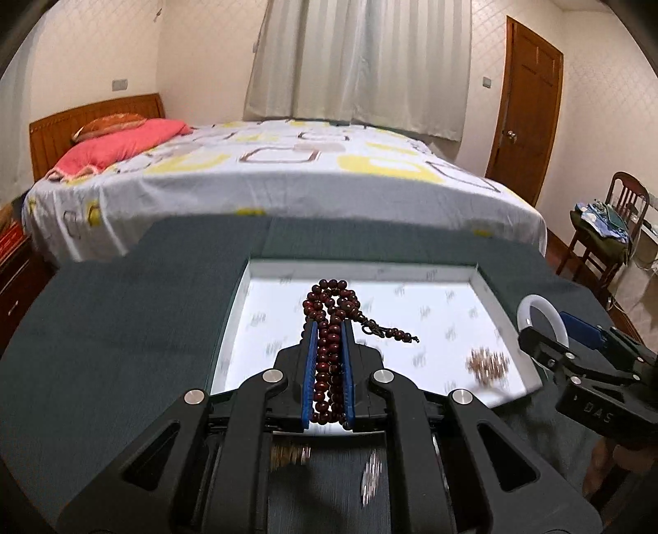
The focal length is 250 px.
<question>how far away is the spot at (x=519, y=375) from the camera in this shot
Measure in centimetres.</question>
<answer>21.2 cm</answer>
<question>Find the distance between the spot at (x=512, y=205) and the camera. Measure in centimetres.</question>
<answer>53.0 cm</answer>
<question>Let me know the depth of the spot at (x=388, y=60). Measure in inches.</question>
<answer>51.6 in</answer>
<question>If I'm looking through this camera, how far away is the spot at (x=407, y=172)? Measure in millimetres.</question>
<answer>572 mm</answer>
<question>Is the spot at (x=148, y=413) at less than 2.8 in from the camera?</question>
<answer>No</answer>
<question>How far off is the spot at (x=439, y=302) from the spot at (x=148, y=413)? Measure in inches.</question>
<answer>14.0 in</answer>
